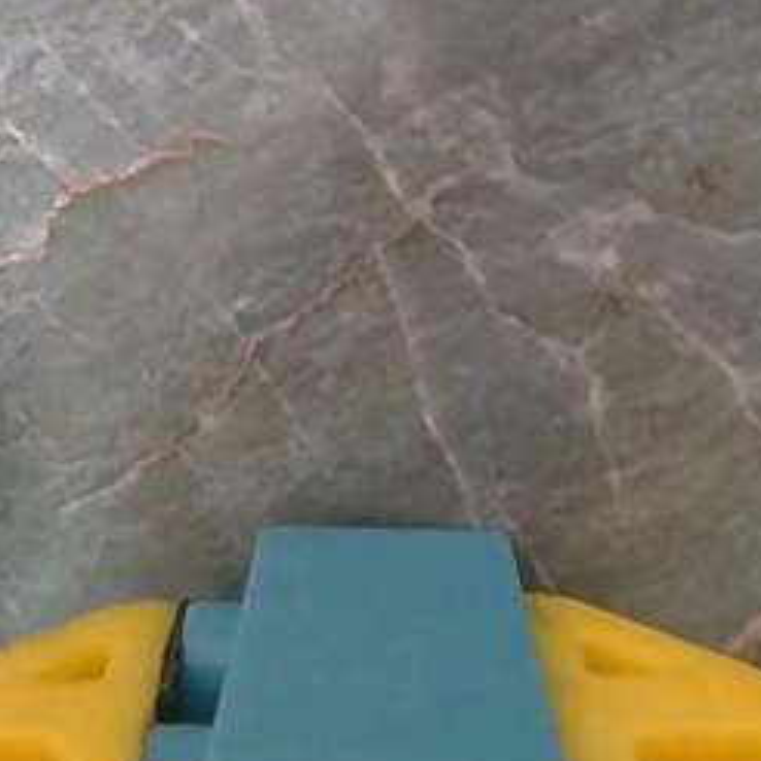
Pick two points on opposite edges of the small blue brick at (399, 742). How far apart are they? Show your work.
True span: about 2.3 cm
Edges: (150, 742), (555, 742)
Apparent span = 555 - 150 = 405 px
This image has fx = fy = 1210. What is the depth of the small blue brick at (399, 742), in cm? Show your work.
Depth = focal length * true span / apparent span = 1210 * 2.3 / 405 = 6.9 cm
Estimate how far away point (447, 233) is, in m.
0.091
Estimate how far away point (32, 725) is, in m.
0.070
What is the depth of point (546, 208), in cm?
8.9
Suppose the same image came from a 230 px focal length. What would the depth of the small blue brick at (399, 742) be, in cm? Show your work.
Depth = focal length * true span / apparent span = 230 * 2.3 / 405 = 1.3 cm
